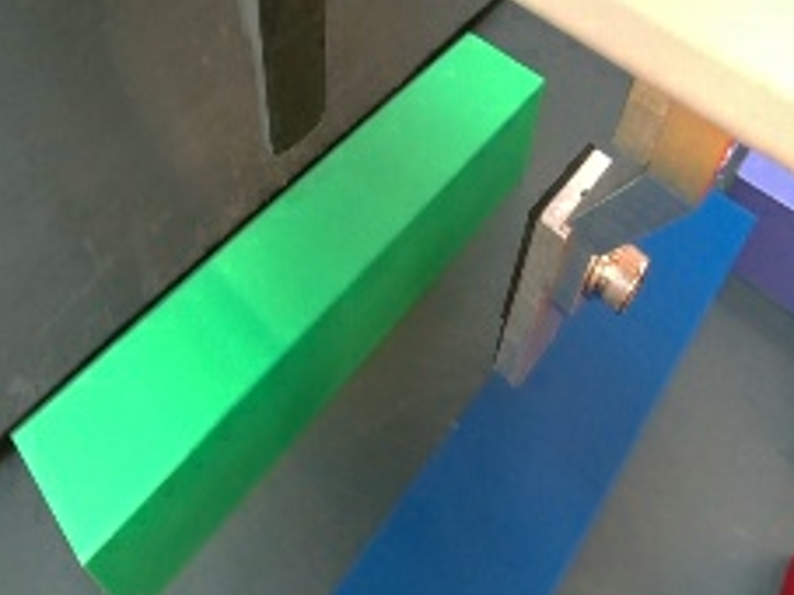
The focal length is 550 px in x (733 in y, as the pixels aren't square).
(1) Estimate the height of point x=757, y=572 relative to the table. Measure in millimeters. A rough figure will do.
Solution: 0
